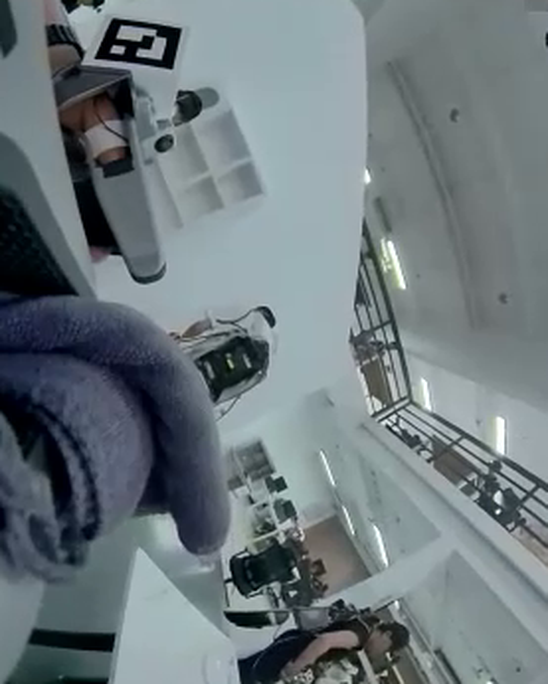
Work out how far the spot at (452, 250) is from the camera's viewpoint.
Approx. 5.64 m
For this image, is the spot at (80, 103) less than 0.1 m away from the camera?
Nope
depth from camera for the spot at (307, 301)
Approx. 2.63 m
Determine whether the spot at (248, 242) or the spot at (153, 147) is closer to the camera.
The spot at (153, 147)
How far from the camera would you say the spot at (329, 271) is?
Approx. 2.61 m
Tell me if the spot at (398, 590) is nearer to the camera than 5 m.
Yep
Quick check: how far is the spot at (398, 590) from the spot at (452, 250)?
Approx. 5.89 m
